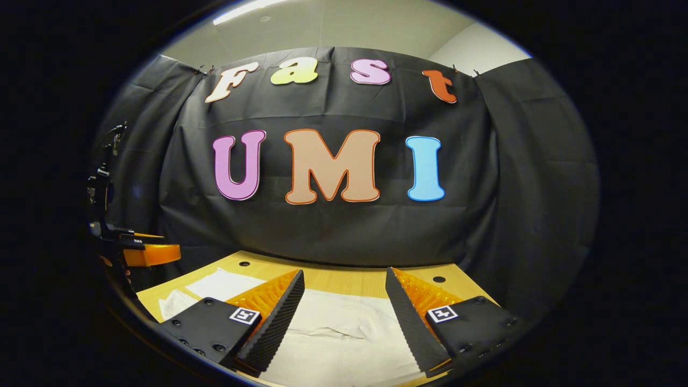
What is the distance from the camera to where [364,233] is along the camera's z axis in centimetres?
60.9

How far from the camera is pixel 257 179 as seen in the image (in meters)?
0.56

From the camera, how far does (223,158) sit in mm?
540

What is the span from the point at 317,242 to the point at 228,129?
642 mm

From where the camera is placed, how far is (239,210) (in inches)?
23.04

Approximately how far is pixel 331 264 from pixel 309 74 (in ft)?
3.05

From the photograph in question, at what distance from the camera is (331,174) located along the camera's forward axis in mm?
573

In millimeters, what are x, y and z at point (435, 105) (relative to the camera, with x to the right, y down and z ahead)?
(387, -449, 559)

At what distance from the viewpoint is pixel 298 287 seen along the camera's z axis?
0.12m

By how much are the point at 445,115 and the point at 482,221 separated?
0.58 m

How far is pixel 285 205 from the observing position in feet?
1.93

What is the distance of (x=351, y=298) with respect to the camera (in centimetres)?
44.1

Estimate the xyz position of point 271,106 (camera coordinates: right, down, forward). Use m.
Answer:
(-0.287, -0.406, 0.540)

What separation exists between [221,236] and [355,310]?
664 millimetres

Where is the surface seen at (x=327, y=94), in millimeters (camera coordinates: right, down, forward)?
(-66, -451, 548)

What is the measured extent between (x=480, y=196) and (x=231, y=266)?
1.11m

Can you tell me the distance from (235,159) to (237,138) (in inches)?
3.69

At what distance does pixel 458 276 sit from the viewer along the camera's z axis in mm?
516
